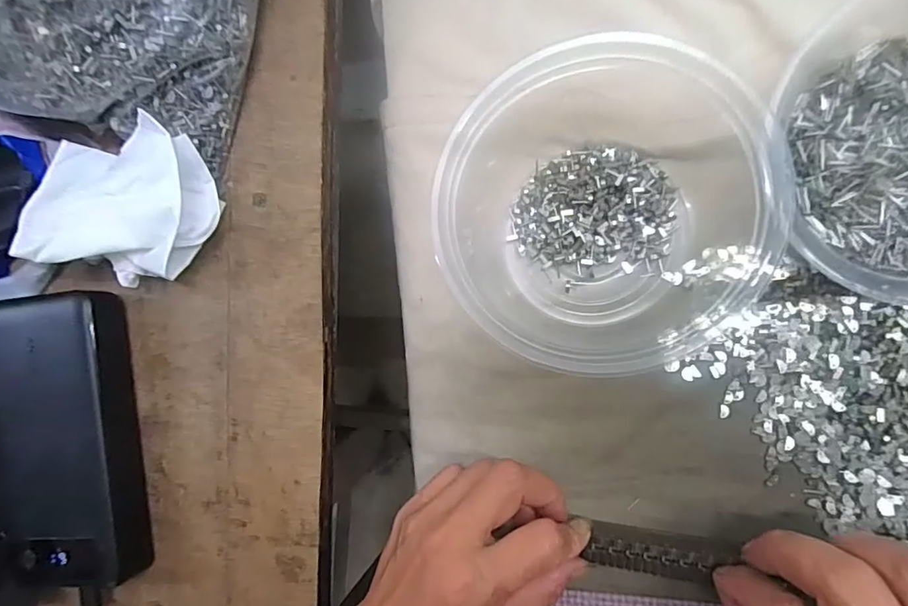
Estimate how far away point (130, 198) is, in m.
0.23
